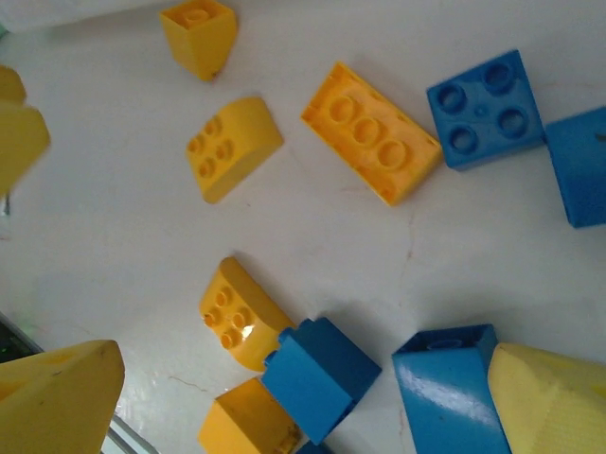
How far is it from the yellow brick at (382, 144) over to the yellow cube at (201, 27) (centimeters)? approx. 12.3 cm
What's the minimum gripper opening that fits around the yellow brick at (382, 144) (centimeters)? approx. 3.1 cm
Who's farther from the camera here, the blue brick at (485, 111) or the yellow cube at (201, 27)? the yellow cube
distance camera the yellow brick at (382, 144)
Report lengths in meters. approx. 0.156 m
